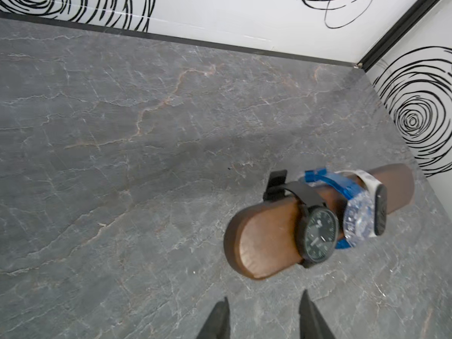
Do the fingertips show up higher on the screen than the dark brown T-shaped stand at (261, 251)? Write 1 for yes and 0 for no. 0.
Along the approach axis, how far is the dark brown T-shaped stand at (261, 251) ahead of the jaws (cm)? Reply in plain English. Close to 6.8 cm.
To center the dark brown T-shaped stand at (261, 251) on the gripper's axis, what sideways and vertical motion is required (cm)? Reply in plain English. Move the gripper 0.1 cm to the left and 3.7 cm down.
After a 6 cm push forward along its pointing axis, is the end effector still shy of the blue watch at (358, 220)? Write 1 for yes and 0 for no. 1
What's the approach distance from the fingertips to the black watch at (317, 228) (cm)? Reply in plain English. About 9.0 cm.
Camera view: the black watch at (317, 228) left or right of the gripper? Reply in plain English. Right, as far as I can tell.
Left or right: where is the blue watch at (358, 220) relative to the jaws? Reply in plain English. Right.
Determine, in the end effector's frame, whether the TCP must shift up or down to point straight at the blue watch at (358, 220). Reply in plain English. To aim directly at the blue watch at (358, 220), the end effector must shift, in its own frame, down.
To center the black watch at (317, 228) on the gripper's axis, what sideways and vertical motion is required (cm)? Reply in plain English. In the gripper's own frame, pointing the fingers straight at the black watch at (317, 228) calls for a shift of 4.1 cm to the right and 3.8 cm down.
